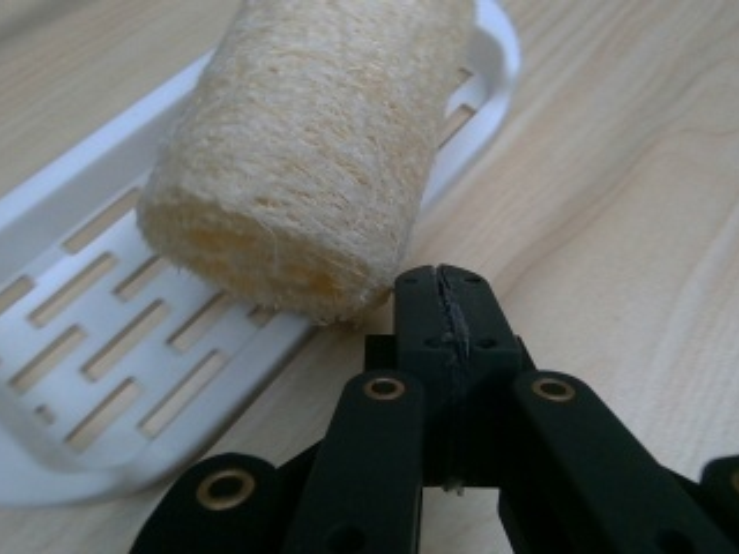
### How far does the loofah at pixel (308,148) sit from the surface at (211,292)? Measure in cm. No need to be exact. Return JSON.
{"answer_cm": 5}

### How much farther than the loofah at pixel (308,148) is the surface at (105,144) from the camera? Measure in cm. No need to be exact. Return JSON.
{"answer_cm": 3}

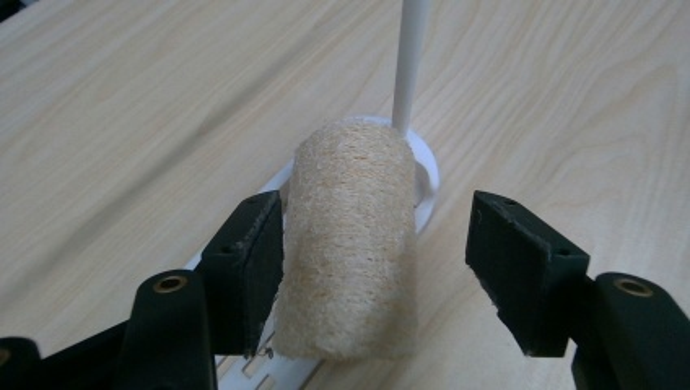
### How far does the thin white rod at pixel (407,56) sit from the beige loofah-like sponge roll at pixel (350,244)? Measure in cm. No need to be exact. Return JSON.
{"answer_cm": 7}

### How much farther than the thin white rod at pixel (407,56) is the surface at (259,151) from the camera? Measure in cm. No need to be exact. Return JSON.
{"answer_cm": 7}

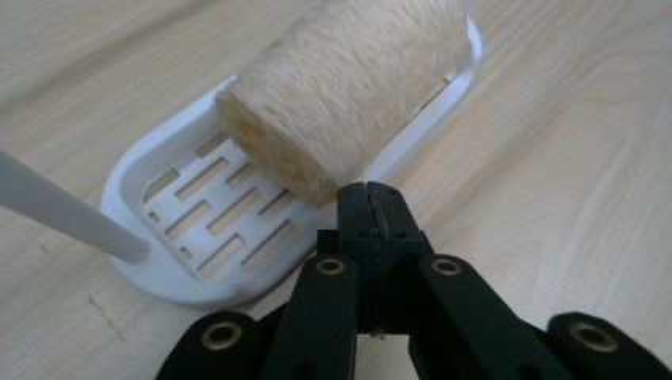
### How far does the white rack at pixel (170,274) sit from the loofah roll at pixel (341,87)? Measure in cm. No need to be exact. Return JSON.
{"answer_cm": 7}

